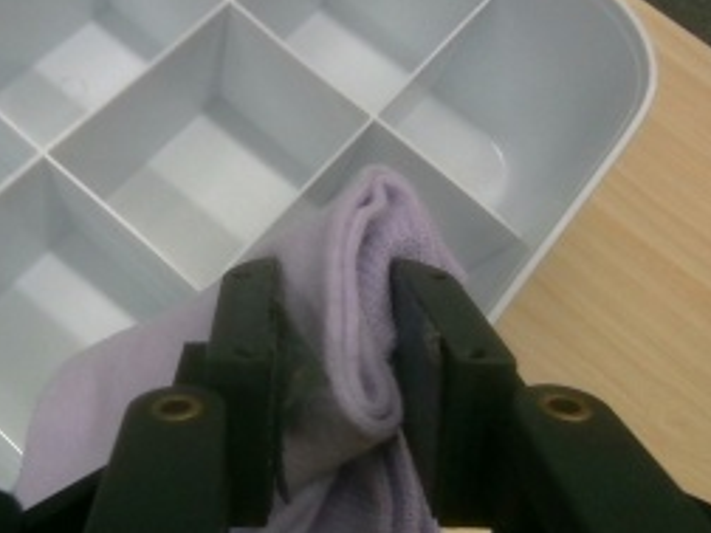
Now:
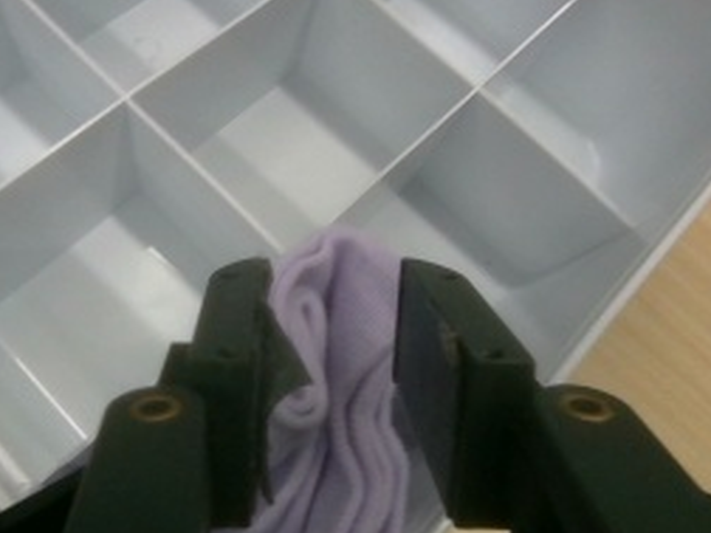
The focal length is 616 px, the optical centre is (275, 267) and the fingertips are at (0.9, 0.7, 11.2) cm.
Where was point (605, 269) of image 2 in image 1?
[498, 274]
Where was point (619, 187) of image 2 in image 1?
[521, 186]
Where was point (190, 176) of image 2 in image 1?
[109, 218]
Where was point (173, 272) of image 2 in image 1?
[109, 301]
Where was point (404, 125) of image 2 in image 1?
[318, 148]
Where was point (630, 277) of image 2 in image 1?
[514, 278]
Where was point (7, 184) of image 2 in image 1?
out of view
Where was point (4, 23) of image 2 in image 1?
out of view
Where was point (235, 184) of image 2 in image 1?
[159, 216]
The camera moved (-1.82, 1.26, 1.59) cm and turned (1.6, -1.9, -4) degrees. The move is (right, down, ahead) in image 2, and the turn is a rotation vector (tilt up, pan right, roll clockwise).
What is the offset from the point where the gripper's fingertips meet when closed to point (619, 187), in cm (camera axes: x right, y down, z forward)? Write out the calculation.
Same point in image 1: (521, 186)
Lens distortion: small
Corrected for the turn = (521, 186) rotated by (-1.6, 1.9, 4) degrees = (549, 221)
Shift in x = 549 − 619 = -70 px
Pixels from centre = 549 − 275 = 274 px
Depth = (focal length × move right − pixels from centre × move ahead) ÷ shift = (616 × (-1.82) − 274 × 1.59) ÷ (-70) = (-1121.12 − 435.66) ÷ (-70) = -1556.78 ÷ (-70) = 22.2 cm
Right of the camera = (x − centre x) × depth ÷ focal length = (619 − 275) × 22.2 ÷ 616 = 12.4 cm
Down from the camera = (y − centre y) × depth ÷ focal length = (187 − 267) × 22.2 ÷ 616 = -2.9 cm
From the fingertips = (right, down, depth) − fingertips = (12.4, -2.9, 22.2) − (0.9, 0.7, 11.2) = (11.5, -3.6, 11.0) cm
Between the fingers? no
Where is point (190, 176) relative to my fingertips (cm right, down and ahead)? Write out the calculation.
Same point in image 1: (109, 218)
Lens distortion: small
Corrected for the turn = (109, 218) rotated by (-1.6, 1.9, 4) degrees = (134, 225)
Shift in x = 134 − 190 = -56 px
Pixels from centre = 134 − 275 = -141 px
Depth = (focal length × move right − pixels from centre × move ahead) ÷ shift = (616 × (-1.82) − (-141) × 1.59) ÷ (-56) = (-1121.12 − (-224.19)) ÷ (-56) = -896.93 ÷ (-56) = 16.0 cm
Right of the camera = (x − centre x) × depth ÷ focal length = (190 − 275) × 16.0 ÷ 616 = -2.2 cm
Down from the camera = (y − centre y) × depth ÷ focal length = (176 − 267) × 16.0 ÷ 616 = -2.4 cm
From the fingertips = (right, down, depth) − fingertips = (-2.2, -2.4, 16.0) − (0.9, 0.7, 11.2) = (-3.1, -3.1, 4.8) cm
Between the fingers? no
